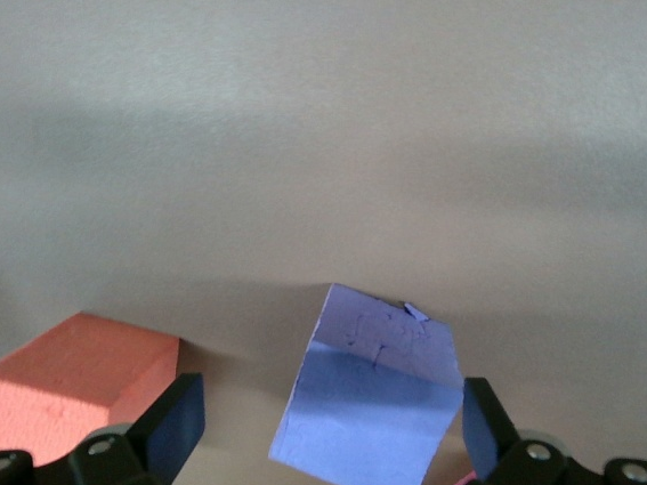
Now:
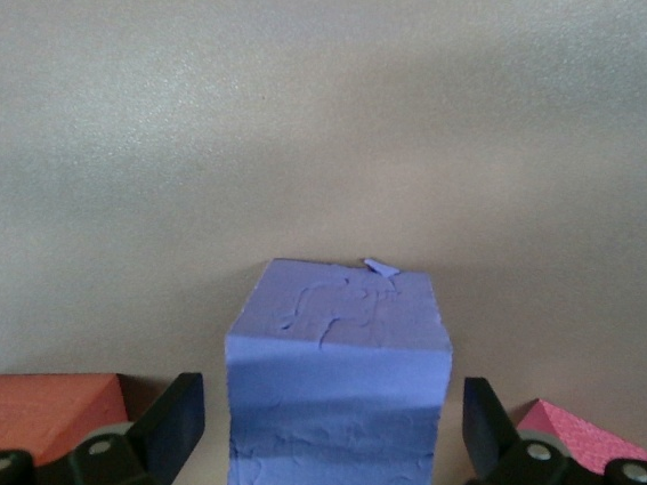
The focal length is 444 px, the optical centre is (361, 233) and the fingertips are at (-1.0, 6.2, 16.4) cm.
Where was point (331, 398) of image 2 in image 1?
[369, 403]
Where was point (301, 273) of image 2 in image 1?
[356, 301]
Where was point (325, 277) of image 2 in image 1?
[374, 309]
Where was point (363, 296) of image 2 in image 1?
[402, 332]
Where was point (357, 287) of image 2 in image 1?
[398, 323]
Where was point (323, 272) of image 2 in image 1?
[372, 304]
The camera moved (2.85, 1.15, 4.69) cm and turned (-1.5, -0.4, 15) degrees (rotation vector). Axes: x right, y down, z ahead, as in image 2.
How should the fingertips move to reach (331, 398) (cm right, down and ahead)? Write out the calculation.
Same point in image 1: (369, 403)
Lens distortion: small
With the camera's turn undone = (369, 403) rotated by (1.5, 0.4, -15) degrees = (414, 382)
Disparity in x = 414 - 331 = 83 px
Pixels from centre = 414 - 361 = 53 px
Depth = (focal length × move right - pixels from centre × move ahead) / disparity = (444 × 2.85 - 53 × 4.69) / 83 = (1265.4 - 248.57) / 83 = 1016.83 / 83 = 12.3 cm
Right of the camera = (x - centre x) × depth / focal length = (331 - 361) × 12.3 / 444 = -0.8 cm
Down from the camera = (y - centre y) × depth / focal length = (398 - 233) × 12.3 / 444 = 4.6 cm
Offset = (right, down, depth) - fingertips = (-0.8, 4.6, 12.3) - (-1.0, 6.2, 16.4) = (0.2, -1.6, -4.1) cm
Between the fingers? no
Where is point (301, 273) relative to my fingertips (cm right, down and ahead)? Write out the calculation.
Same point in image 1: (356, 301)
Lens distortion: small
With the camera's turn undone = (356, 301) rotated by (1.5, 0.4, -15) degrees = (375, 288)
Disparity in x = 375 - 301 = 74 px
Pixels from centre = 375 - 361 = 14 px
Depth = (focal length × move right - pixels from centre × move ahead) / disparity = (444 × 2.85 - 14 × 4.69) / 74 = (1265.4 - 65.66) / 74 = 1199.74 / 74 = 16.2 cm
Right of the camera = (x - centre x) × depth / focal length = (301 - 361) × 16.2 / 444 = -2.2 cm
Down from the camera = (y - centre y) × depth / focal length = (273 - 233) × 16.2 / 444 = 1.5 cm
Offset = (right, down, depth) - fingertips = (-2.2, 1.5, 16.2) - (-1.0, 6.2, 16.4) = (-1.2, -4.7, -0.2) cm
Between the fingers? no
